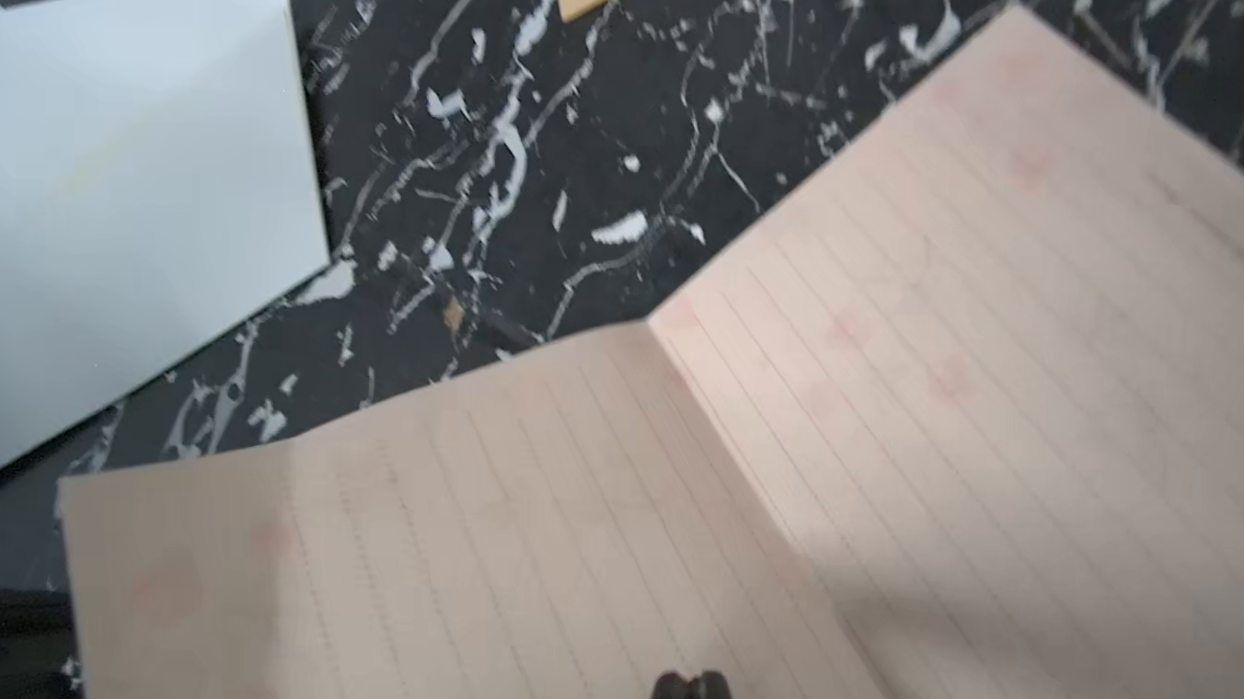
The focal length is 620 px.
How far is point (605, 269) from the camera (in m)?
0.157
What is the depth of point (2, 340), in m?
0.247
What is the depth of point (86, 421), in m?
0.217
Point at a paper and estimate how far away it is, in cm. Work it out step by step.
Location: (130, 223)
Endpoints: (36, 3), (120, 396)
Span in the image = √((120 - 36)² + (396 - 3)²) = 402 px
Actual span ≈ 14.8 cm
Depth = focal length · actual span / span in the image = 620 · 14.8 / 402 = 22.8 cm
